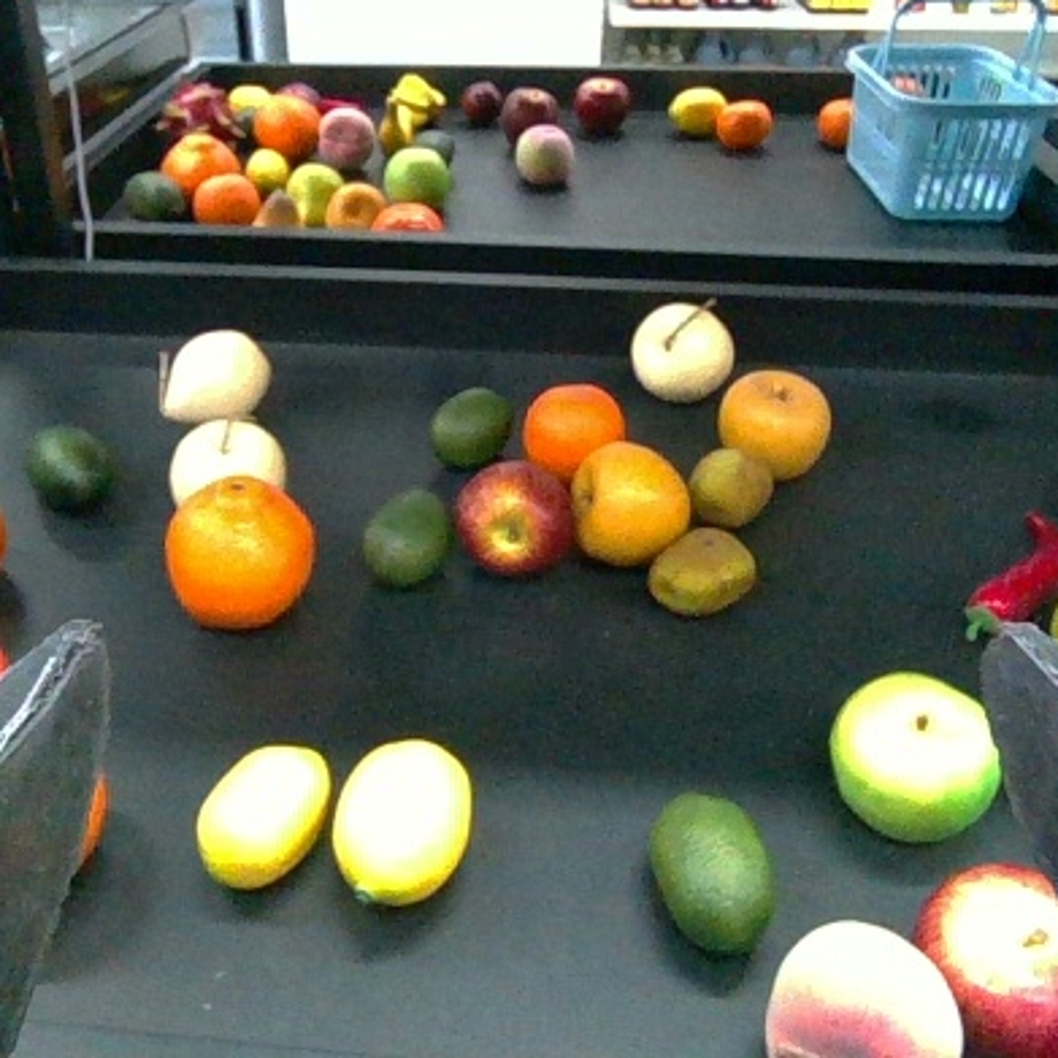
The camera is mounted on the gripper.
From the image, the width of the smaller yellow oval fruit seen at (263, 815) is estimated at 59 mm.
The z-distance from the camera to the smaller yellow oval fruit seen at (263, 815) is 543 mm.
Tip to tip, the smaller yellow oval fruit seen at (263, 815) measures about 82 mm.
